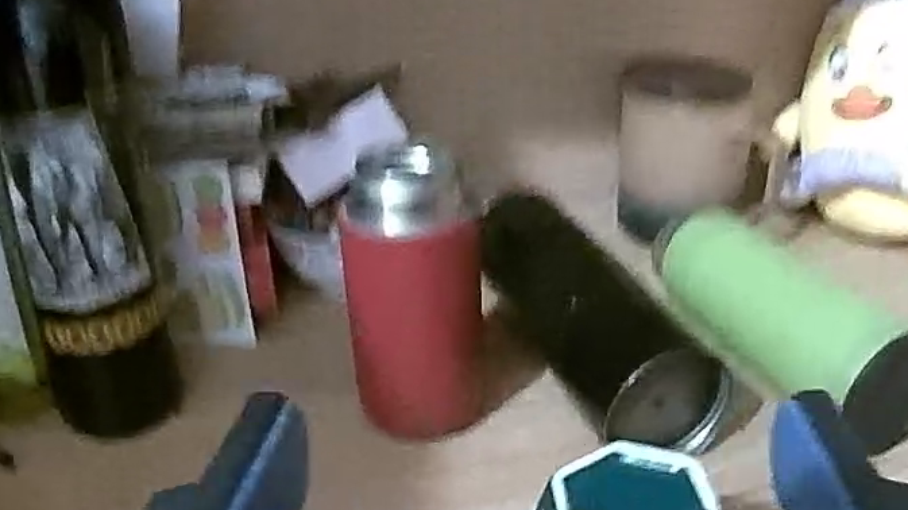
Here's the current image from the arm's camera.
Moving a pointer leftward across the image, is the black flask at column 611, row 335 reached after the green flask at column 793, row 328? yes
Should the camera pan right to bring the mug to the centre of the shot? yes
Comparing closeness to the camera, which of these claims is a mistake: the red flask at column 409, row 308 is nearer or the mug is nearer? the mug is nearer
If the black flask at column 611, row 335 were picked up and set down right beside the mug, would it have moved mostly toward the camera or away from the camera? away from the camera
To move the red flask at column 409, row 308 onto the spot of the wine bottle at column 72, row 159 by the shortest path, which way does it go in the image, right or left? left
Would a block dropped immediately to the image-left of the green flask at column 793, row 328 crowd the space between the green flask at column 793, row 328 and the black flask at column 611, row 335? yes
